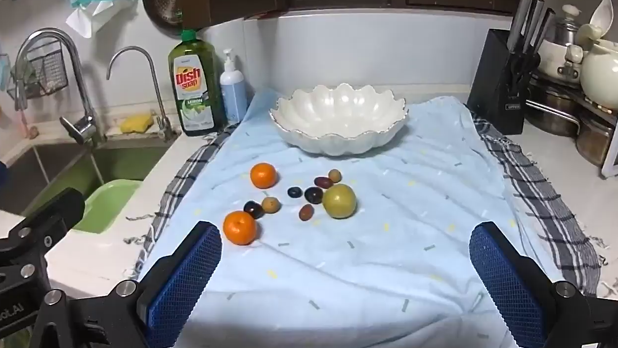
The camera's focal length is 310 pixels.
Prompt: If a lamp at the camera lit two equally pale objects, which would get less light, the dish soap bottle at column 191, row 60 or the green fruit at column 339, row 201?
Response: the dish soap bottle

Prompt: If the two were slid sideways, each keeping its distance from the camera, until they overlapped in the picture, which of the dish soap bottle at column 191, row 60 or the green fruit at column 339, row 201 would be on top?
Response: the green fruit

